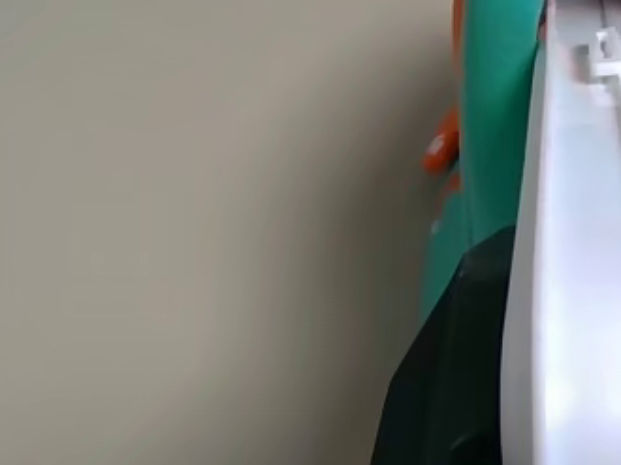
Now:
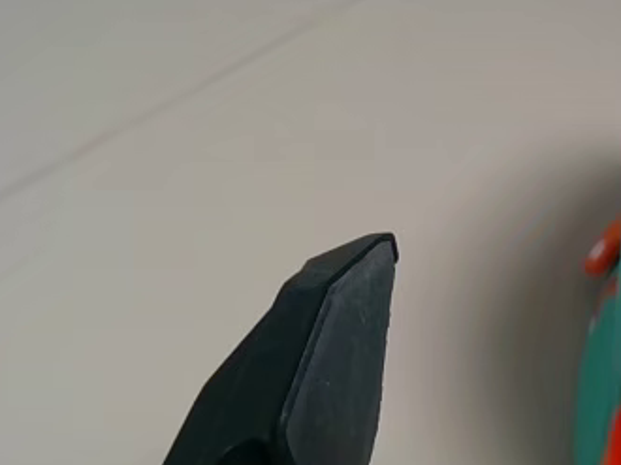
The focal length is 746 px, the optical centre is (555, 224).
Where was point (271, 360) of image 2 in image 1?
on the gripper
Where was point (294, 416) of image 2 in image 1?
on the gripper
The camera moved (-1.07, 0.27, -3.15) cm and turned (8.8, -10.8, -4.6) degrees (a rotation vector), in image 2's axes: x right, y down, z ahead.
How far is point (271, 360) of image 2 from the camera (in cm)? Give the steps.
Same point in image 1: it moves with the camera, so can't triangulate
Depth ≈ 8.6 cm
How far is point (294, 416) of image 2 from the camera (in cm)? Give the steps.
Same point in image 1: it moves with the camera, so can't triangulate
Depth ≈ 8.0 cm
